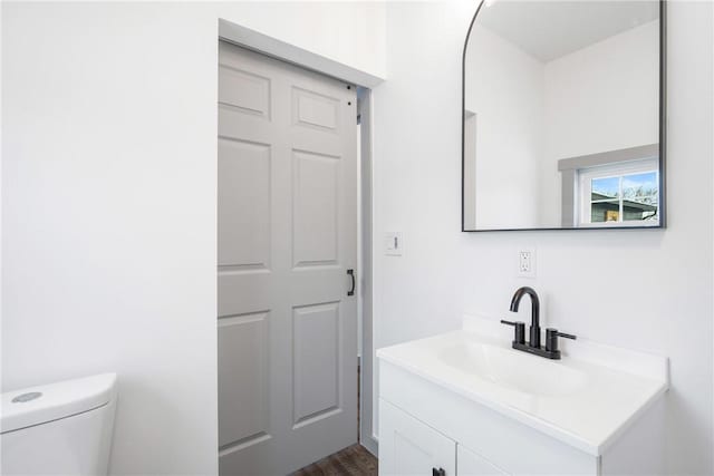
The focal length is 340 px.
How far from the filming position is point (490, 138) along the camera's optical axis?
1.30m

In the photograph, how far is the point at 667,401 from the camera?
2.94ft

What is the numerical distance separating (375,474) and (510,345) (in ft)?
3.50

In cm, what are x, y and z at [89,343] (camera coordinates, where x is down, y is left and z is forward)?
(32, 81, 103)

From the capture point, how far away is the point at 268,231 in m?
1.64

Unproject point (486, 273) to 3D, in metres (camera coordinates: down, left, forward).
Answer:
(0.14, -0.50, 1.31)

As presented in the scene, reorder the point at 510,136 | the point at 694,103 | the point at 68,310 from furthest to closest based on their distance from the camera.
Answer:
the point at 510,136
the point at 68,310
the point at 694,103

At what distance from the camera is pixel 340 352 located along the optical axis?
6.23 feet

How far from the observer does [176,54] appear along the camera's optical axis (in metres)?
1.17

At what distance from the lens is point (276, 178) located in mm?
1657

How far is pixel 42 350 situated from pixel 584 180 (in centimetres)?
166

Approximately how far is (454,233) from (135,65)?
4.22 feet

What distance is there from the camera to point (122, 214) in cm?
108

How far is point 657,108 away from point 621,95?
0.10 meters

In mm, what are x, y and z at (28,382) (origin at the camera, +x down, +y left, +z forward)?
(403, 914, 953)

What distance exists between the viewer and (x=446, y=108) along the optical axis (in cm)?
148

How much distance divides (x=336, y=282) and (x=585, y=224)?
1.20 meters

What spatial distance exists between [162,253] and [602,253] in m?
1.37

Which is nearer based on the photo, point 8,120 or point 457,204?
point 8,120

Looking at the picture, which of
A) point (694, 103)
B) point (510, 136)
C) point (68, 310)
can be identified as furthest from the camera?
point (510, 136)

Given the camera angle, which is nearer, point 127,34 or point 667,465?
point 667,465

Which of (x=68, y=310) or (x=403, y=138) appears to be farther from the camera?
(x=403, y=138)

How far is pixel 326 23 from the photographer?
1.58 metres
